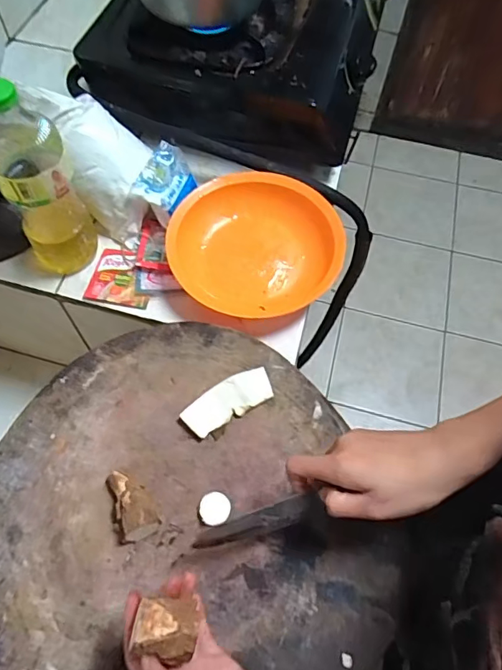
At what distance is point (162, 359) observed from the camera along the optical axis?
496 mm

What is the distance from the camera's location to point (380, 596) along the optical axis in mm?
414

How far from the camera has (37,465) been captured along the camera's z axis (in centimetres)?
45.1

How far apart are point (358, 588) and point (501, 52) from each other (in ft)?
5.246

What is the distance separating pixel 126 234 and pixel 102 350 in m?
0.179

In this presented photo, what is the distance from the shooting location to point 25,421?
1.537ft

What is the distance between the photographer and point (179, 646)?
0.326 meters

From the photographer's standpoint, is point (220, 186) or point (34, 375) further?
point (34, 375)

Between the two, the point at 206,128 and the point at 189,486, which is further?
the point at 206,128

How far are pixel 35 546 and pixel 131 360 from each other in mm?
177

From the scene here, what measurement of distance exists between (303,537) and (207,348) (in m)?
0.193

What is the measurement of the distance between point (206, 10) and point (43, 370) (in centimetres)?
59.6

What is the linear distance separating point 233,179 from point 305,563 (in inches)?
17.25

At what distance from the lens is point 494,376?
4.449ft

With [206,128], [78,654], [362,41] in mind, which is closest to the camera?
[78,654]

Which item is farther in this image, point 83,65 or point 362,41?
point 362,41

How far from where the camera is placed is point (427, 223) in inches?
62.99

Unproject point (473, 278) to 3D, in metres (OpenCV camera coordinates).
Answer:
(0.674, -0.176, 1.516)

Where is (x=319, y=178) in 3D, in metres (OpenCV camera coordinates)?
(0.096, -0.222, 0.682)

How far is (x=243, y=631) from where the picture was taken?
404mm

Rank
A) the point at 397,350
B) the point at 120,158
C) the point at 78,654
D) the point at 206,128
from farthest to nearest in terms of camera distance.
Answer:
the point at 397,350 → the point at 206,128 → the point at 120,158 → the point at 78,654

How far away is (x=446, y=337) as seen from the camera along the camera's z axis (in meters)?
1.423

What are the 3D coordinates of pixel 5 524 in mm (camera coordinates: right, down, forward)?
(-210, 160, 430)
